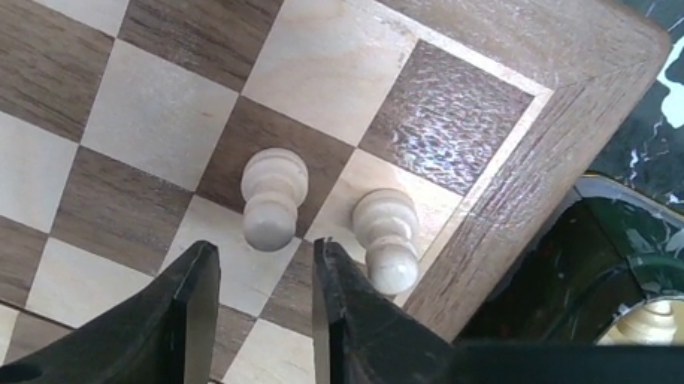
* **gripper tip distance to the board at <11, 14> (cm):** 7.8
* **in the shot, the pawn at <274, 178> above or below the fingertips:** above
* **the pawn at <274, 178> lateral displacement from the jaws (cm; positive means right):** 0.3
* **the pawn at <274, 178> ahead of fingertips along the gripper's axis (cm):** 1.6
